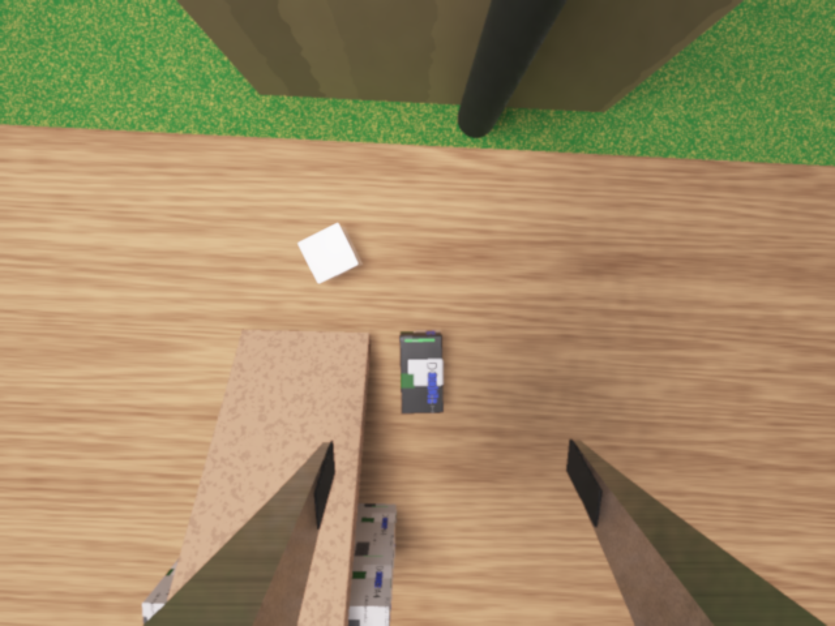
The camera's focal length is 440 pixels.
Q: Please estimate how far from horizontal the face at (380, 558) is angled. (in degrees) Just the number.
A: 90
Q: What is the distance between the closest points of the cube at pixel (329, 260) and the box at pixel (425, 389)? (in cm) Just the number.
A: 5.5
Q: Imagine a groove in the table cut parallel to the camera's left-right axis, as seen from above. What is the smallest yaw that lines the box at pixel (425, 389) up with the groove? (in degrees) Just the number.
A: 89
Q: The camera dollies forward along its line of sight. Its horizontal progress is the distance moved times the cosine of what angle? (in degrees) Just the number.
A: 84
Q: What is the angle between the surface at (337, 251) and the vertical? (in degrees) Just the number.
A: 90
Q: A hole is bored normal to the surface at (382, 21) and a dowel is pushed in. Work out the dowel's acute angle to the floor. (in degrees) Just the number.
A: 0
